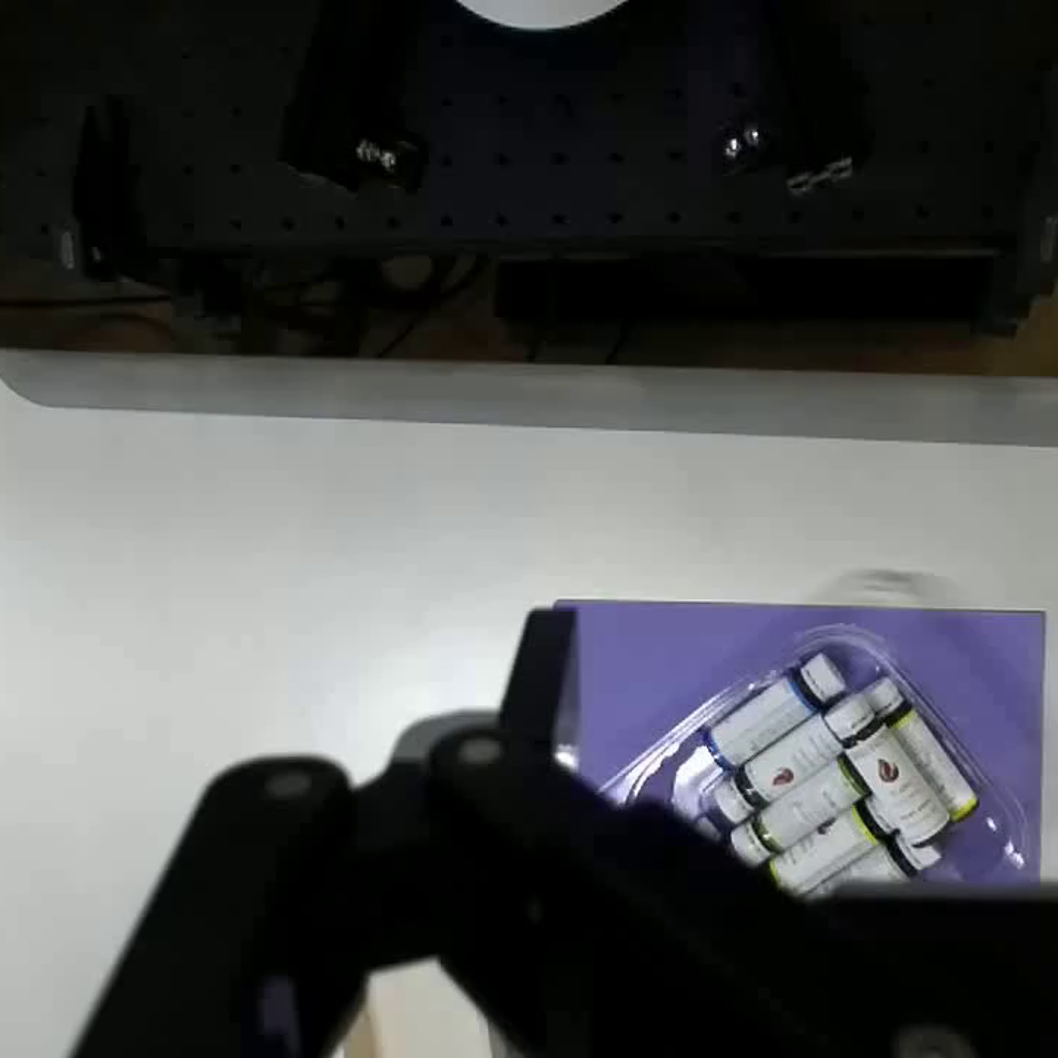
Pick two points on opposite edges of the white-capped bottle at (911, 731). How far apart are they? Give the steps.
Real size ≈ 8.1 cm
Opposite edges: (876, 682), (969, 812)
Size in pixels = √((969 − 876)² + (812 − 682)²) = 160 px
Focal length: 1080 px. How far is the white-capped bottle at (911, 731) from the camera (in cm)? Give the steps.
Depth = focal length × real size ÷ size in pixels = 1080 × 8.1 ÷ 160 = 54.7 cm
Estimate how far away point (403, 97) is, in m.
0.585
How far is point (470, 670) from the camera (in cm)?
61.2
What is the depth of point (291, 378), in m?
0.621
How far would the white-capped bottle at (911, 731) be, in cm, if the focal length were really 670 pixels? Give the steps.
Depth = focal length × real size ÷ size in pixels = 670 × 8.1 ÷ 160 = 33.9 cm
